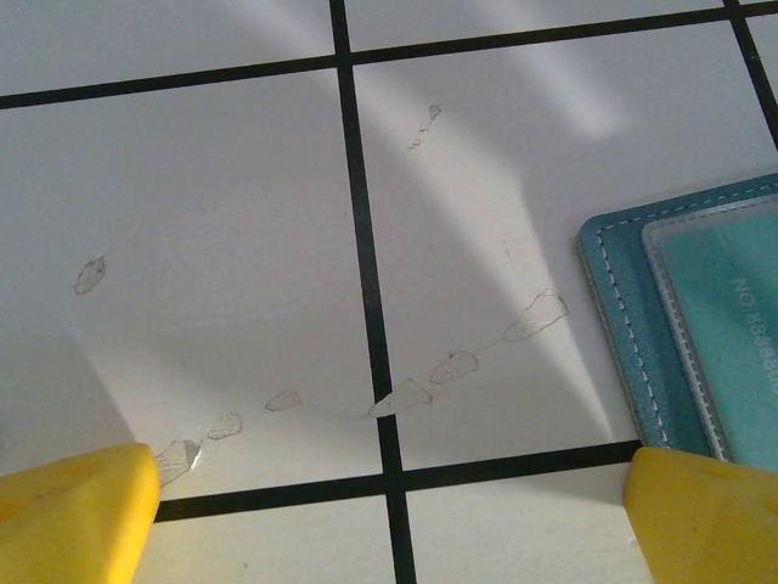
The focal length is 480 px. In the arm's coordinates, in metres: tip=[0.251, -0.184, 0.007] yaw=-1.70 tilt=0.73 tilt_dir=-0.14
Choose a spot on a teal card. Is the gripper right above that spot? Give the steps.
Teal card: at (729, 341)
Spot straight below the gripper: (393, 468)
Gap right in the image ≈ 0.068 m
Gap up in the image ≈ 0.025 m
Image right, in the arm's axes = (cos(yaw), sin(yaw)) = (cos(-1.70), sin(-1.70)) = (-0.129, -0.992)
Image up, in the arm's axes = (-sin(yaw), cos(yaw)) = (0.992, -0.129)
Move = gap right * image right + gap up * image up = 0.068 * (-0.129, -0.992) + 0.025 * (0.992, -0.129) = (0.016, -0.071) m
Target = tip + move = (0.251, -0.184) + (0.016, -0.071) = (0.267, -0.255) m
Distance to move = sqrt(0.016^2 + (-0.071)^2) = 0.073 m
Lined up (within 0.02 m)? 0.073 >= 0.02, so no
